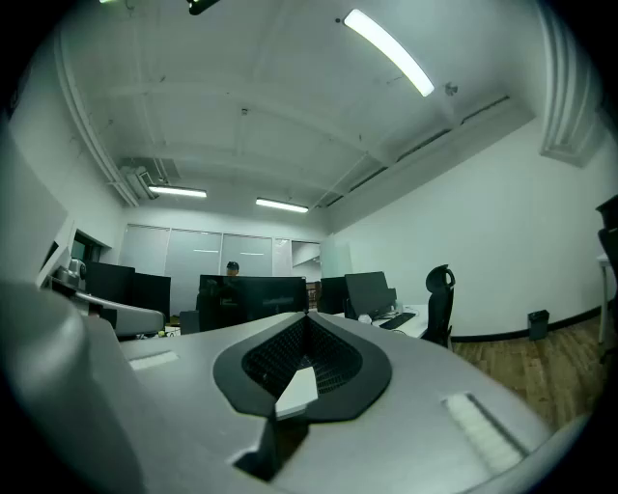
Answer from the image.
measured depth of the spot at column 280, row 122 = 1.879 metres
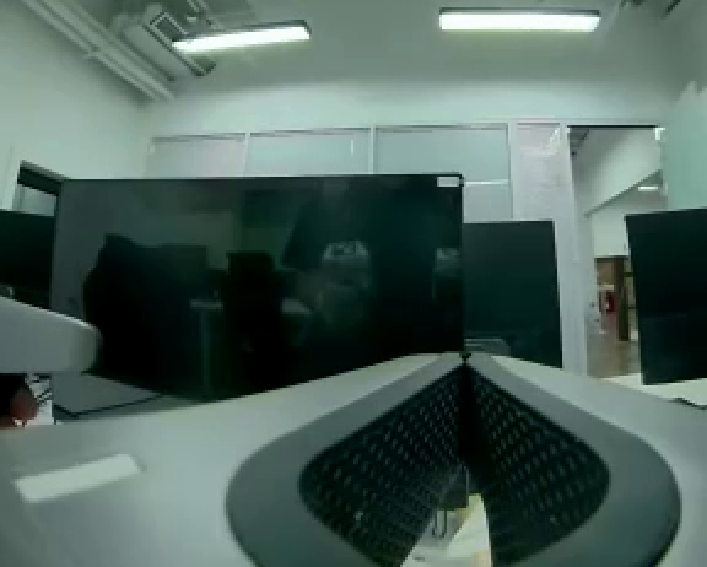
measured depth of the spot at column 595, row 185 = 2.529 metres
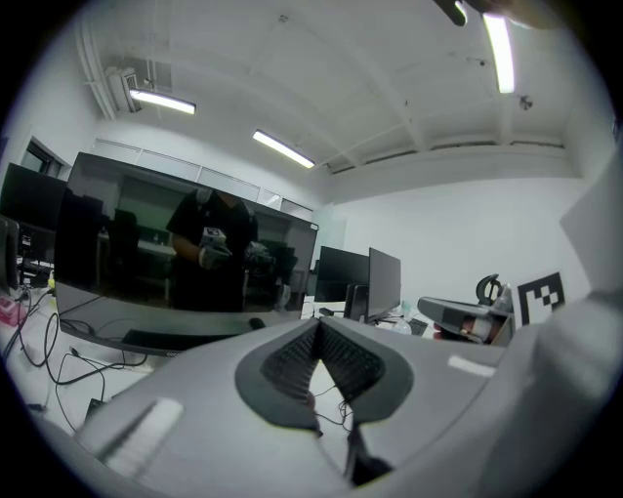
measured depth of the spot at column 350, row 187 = 3.201 metres
